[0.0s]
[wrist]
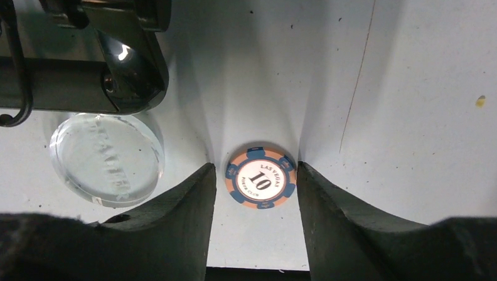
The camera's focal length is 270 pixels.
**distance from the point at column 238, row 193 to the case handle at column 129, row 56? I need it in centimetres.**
About 9.4 centimeters apart.

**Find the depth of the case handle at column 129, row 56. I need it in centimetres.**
9.7 centimeters from the camera.

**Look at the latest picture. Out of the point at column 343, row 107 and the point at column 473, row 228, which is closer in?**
The point at column 473, row 228 is nearer.

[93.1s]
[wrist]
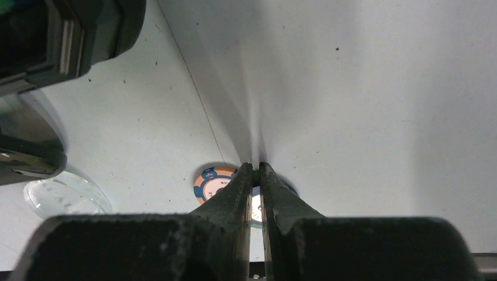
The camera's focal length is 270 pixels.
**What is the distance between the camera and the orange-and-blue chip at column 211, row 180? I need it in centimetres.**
16.0 centimeters.

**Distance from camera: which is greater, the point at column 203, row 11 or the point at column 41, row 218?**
The point at column 41, row 218 sits farther back.

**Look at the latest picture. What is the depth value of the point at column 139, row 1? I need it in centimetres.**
It's 9.0 centimeters away.

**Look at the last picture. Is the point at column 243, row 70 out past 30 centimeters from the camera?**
no

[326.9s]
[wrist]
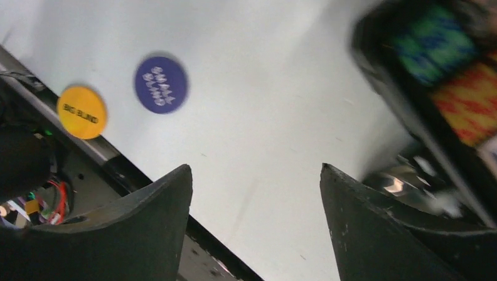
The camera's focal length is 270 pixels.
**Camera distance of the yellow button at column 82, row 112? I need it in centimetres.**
Its depth is about 24.8 centimeters.

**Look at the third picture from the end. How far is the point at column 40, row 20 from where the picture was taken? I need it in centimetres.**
The depth is 12.3 centimeters.

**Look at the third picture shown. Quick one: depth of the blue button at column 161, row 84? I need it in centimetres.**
22.7 centimeters or so.

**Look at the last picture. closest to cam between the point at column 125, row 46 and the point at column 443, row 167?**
The point at column 443, row 167 is closer.

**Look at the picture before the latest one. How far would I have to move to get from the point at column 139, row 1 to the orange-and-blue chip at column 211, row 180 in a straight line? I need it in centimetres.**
Around 10.0 centimeters.

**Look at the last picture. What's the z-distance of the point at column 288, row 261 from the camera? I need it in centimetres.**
Around 24.8 centimeters.

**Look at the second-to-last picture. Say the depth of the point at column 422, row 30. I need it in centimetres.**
Maybe 9.9 centimeters.

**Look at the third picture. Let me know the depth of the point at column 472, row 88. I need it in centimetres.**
14.8 centimeters, roughly.

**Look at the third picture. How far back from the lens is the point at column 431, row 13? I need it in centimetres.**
About 14.6 centimeters.

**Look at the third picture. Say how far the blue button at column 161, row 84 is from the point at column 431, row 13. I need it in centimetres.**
I'd say 19.5 centimeters.

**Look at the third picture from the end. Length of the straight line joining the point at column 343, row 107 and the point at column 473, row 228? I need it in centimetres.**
I'd say 10.7 centimeters.

